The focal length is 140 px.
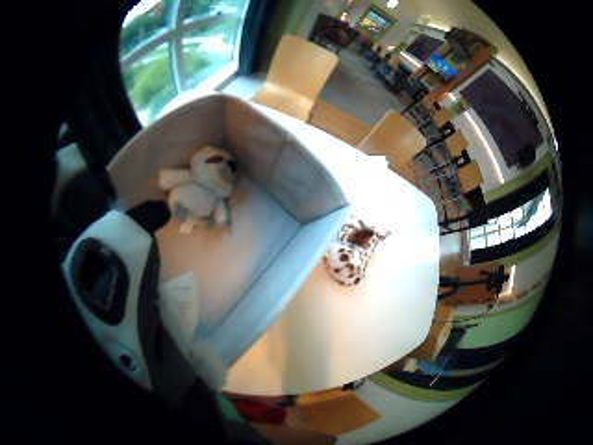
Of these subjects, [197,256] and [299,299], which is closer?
[197,256]

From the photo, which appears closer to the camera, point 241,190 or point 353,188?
point 241,190

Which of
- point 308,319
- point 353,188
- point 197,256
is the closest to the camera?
point 197,256

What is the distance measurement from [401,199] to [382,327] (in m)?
0.440

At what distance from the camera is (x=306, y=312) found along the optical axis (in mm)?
251

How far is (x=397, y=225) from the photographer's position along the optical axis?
1.339 ft

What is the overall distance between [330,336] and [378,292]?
0.561 feet

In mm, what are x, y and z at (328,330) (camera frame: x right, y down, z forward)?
(62, 263, 251)

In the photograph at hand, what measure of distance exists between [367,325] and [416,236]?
14.26 inches

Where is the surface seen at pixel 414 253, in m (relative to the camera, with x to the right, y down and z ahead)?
(0.402, 0.139, 0.399)

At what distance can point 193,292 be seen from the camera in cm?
15.9

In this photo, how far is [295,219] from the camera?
241 millimetres

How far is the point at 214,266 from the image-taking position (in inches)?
7.26

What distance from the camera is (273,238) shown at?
22.3 centimetres

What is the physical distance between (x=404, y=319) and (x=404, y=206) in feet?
1.326

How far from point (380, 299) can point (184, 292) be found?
1.437 ft

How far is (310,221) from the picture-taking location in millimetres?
218

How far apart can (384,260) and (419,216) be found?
31.3cm

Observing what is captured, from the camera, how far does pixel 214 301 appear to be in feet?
0.549

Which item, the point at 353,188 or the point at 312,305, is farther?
the point at 353,188

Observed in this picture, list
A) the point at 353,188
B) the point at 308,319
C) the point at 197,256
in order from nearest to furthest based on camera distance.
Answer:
the point at 197,256 < the point at 308,319 < the point at 353,188

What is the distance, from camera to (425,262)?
0.409 metres

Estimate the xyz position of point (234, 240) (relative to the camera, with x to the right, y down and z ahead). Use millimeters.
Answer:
(-105, 41, 206)
